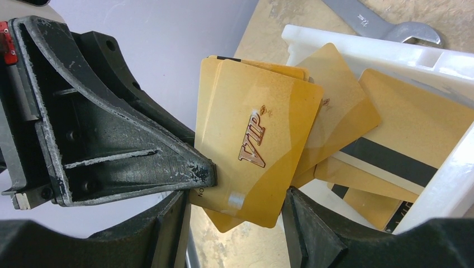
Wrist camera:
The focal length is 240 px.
The true width of the gold card @ (254, 139) is 5 cm.
The maximum extent of the gold card @ (254, 139) is roughly 7 cm.
The range from the camera to the gold card @ (254, 139) is 12 cm.
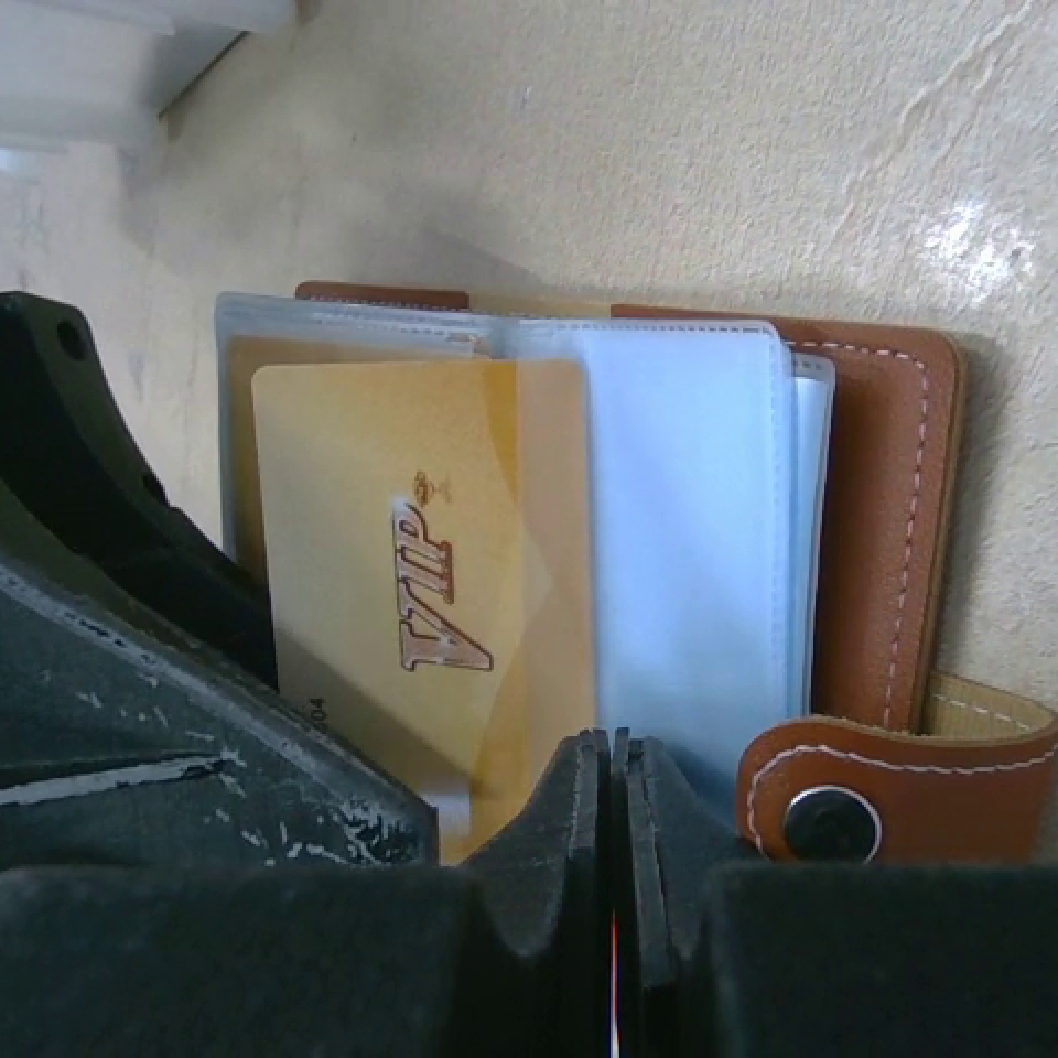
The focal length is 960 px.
The range from the camera to the gold card @ (422, 452) is 13 cm.
